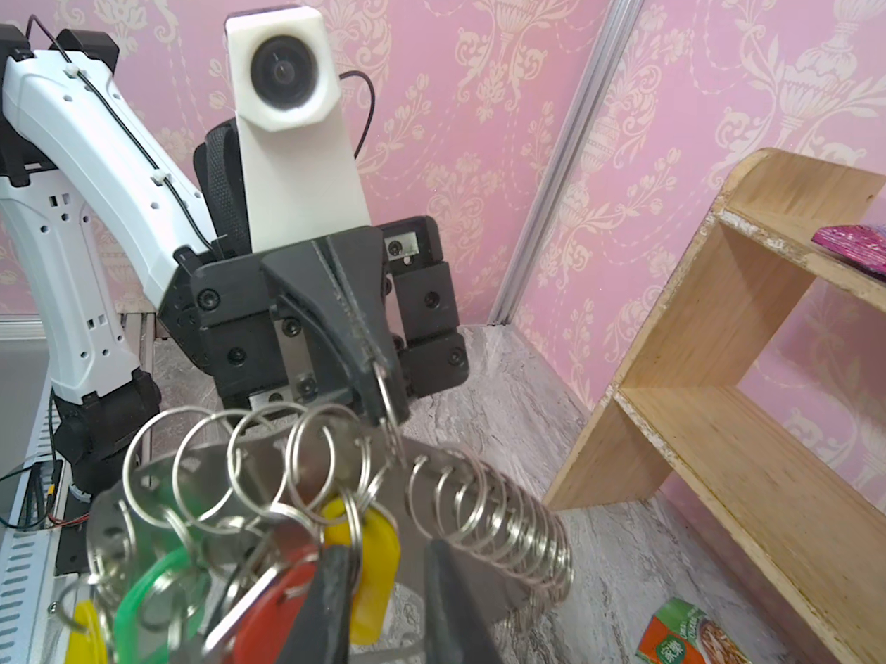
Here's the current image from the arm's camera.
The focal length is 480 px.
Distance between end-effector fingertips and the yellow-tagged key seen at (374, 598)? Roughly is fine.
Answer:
3 cm
